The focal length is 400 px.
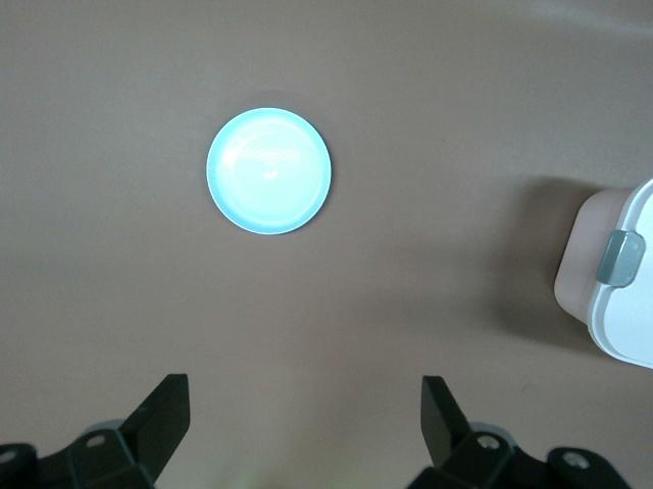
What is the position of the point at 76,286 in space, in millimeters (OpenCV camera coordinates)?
(-410, 61, 633)

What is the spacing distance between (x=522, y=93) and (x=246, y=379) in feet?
2.024

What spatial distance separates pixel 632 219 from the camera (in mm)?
450

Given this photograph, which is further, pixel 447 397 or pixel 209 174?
pixel 209 174

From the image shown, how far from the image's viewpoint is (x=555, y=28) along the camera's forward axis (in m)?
0.562

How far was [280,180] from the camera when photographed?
1.957 ft

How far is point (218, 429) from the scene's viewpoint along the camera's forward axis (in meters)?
0.665

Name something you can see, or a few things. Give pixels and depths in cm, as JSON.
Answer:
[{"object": "white box", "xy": [613, 280], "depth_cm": 45.6}, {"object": "round light blue plate", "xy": [269, 171], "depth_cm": 59.5}]

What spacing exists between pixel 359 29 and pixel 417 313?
0.436 meters

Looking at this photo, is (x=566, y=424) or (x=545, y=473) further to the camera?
(x=566, y=424)

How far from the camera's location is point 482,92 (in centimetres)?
57.7

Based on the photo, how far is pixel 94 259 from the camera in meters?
0.626

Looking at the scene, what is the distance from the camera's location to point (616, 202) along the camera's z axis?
0.492m

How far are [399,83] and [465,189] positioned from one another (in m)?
0.187

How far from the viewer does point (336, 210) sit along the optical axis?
60.7 centimetres

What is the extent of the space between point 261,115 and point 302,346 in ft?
1.194

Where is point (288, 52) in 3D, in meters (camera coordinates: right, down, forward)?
(-0.061, -0.288, 0.575)
